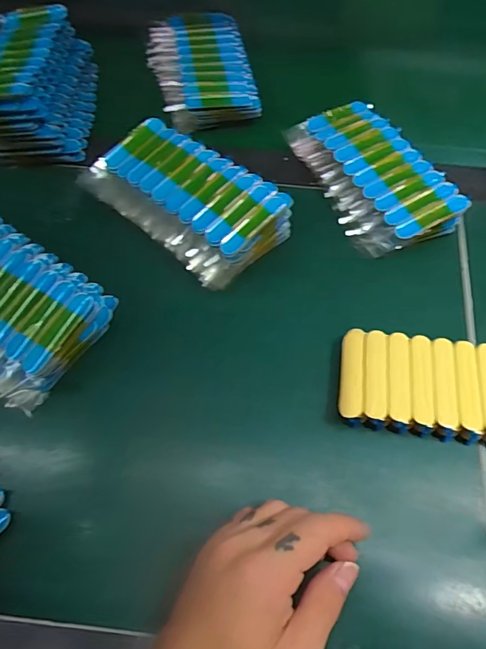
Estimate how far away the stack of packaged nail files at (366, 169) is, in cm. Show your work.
Opposite edges: (308, 117), (428, 238)
Physical size ≈ 14.6 cm
Size in the image = √((428 - 308)² + (238 - 117)²) = 170 px
Focal length ≈ 450 px
Distance from the camera = focal length × physical size / size in the image = 450 × 14.6 / 170 = 38.6 cm
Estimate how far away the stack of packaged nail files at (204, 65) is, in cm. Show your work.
Opposite edges: (181, 14), (215, 126)
Physical size ≈ 11.9 cm
Size in the image = √((215 - 181)² + (126 - 14)²) = 117 px
Distance from the camera = focal length × physical size / size in the image = 450 × 11.9 / 117 = 45.8 cm
